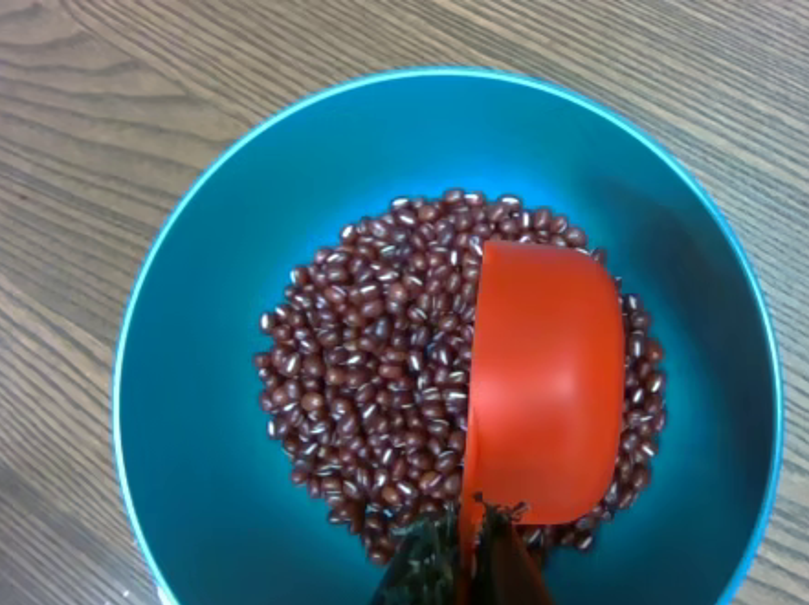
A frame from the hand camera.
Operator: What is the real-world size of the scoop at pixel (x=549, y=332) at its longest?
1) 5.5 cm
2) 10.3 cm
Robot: 1
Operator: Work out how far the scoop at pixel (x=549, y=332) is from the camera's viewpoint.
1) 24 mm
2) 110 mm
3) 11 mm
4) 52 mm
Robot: 2
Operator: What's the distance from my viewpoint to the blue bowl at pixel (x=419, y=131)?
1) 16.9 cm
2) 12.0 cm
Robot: 1
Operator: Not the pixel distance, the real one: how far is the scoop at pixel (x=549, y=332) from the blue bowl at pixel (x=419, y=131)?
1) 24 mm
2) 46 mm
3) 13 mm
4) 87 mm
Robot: 4
